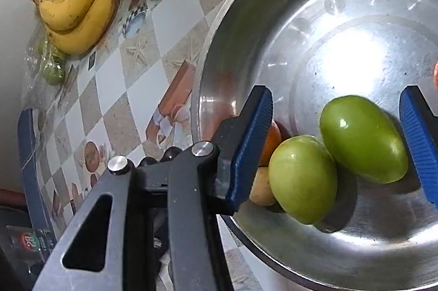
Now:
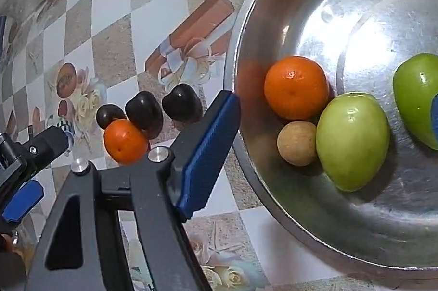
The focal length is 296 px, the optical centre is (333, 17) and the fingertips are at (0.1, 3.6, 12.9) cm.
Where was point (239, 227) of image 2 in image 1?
[241, 261]
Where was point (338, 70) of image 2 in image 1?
[290, 114]
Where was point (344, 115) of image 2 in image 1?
[282, 159]
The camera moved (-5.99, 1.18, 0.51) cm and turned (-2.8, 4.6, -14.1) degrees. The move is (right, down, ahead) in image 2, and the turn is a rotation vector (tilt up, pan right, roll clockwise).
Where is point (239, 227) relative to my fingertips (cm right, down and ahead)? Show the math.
Match in image 1: (241, 261)
Lens distortion: too large to triangulate
Depth by eye ≈ 15.0 cm
Right of the camera ≈ -6.1 cm
Down from the camera ≈ 13.8 cm
Offset = (right, down, depth) - fingertips = (-6.1, 13.8, 15.0) - (0.1, 3.6, 12.9) = (-6.2, 10.2, 2.1) cm
Between the fingers? no
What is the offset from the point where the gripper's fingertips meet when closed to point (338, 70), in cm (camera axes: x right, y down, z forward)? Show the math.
Match in image 1: (290, 114)
Lens distortion: small
Without the rotation = (290, 114) rotated by (2.8, -4.6, 14.1) degrees = (246, 84)
Disparity in x = 246 - 338 = -92 px
Pixels from centre = 246 - 333 = -87 px
Depth = (focal length * move right - pixels from centre * move ahead) / disparity = (296 * (-5.99) - (-87) * 0.51) / (-92) = (-1773.04 - (-44.37)) / (-92) = -1728.67 / (-92) = 18.8 cm
Right of the camera = (x - centre x) * depth / focal length = (338 - 333) * 18.8 / 296 = 0.3 cm
Down from the camera = (y - centre y) * depth / focal length = (70 - 17) * 18.8 / 296 = 3.4 cm
Offset = (right, down, depth) - fingertips = (0.3, 3.4, 18.8) - (0.1, 3.6, 12.9) = (0.2, -0.2, 5.9) cm
Between the fingers? no
